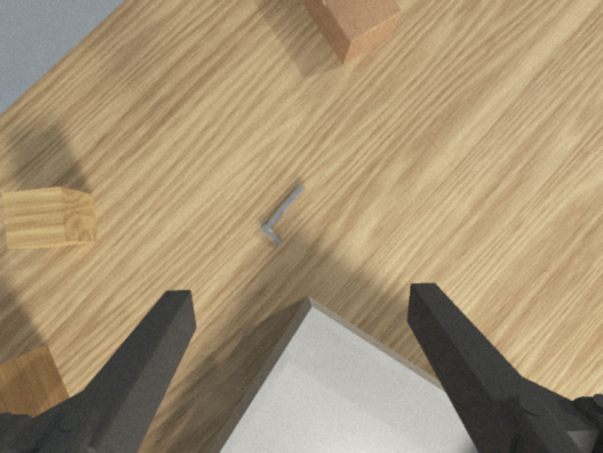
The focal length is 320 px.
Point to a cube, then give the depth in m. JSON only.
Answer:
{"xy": [49, 218], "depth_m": 0.166}

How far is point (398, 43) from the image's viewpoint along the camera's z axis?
210 millimetres

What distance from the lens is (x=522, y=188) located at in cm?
21.0

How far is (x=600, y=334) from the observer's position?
20.9 centimetres

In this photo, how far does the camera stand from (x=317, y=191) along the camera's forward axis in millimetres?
203

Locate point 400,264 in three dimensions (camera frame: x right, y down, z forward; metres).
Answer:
(0.063, 0.024, 0.204)

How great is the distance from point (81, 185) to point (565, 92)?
31.9 centimetres

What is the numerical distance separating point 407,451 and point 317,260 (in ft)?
0.42

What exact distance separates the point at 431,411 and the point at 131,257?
207 mm

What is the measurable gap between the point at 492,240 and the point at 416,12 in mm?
157

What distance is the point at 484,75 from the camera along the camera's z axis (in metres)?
0.21

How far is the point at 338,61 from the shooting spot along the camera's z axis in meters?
0.21

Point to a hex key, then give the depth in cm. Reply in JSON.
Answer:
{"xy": [280, 213], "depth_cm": 19.7}

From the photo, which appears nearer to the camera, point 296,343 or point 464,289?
point 296,343

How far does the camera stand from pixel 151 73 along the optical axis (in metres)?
0.20

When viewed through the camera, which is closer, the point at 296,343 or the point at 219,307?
the point at 296,343

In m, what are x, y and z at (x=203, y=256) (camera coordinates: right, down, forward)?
(-0.061, 0.018, 0.198)

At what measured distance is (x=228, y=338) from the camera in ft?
0.64
